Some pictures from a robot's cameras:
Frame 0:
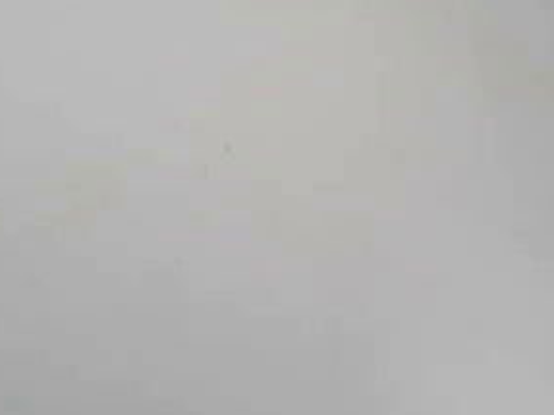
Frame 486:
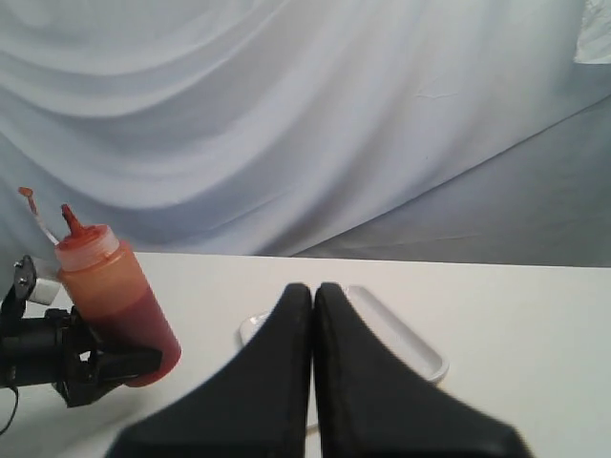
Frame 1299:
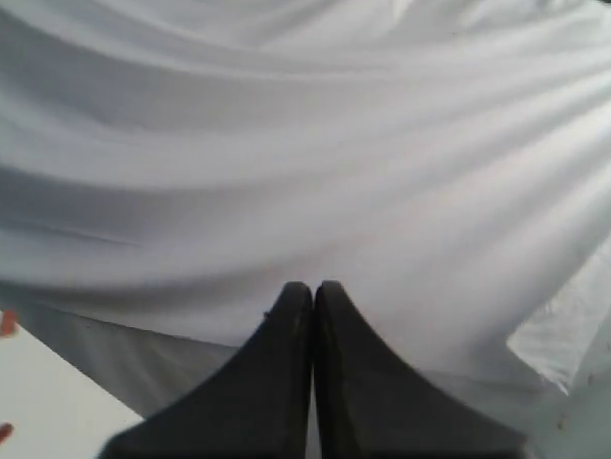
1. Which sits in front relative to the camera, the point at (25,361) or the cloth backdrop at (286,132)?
That would be the point at (25,361).
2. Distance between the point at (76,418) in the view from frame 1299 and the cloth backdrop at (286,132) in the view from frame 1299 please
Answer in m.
approx 0.637 meters
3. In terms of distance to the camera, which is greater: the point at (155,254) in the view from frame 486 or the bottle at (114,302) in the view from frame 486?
I think the point at (155,254) in the view from frame 486.
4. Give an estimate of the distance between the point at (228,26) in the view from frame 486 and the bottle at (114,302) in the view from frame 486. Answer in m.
I'd say 1.051 meters.
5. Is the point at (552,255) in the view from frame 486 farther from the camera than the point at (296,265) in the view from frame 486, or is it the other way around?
My answer is the point at (552,255) in the view from frame 486.
